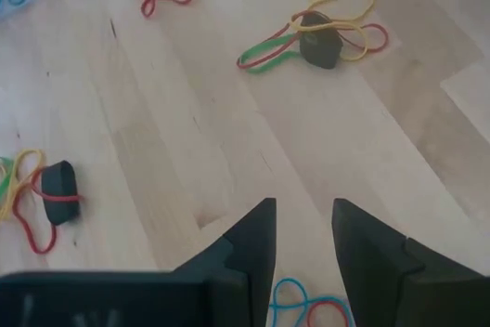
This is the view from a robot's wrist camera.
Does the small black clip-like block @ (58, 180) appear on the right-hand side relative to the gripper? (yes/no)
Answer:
no
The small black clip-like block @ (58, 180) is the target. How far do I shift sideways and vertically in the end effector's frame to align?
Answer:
left by 0.209 metres, then down by 0.054 metres
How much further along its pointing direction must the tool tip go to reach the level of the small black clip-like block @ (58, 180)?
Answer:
about 0.156 metres
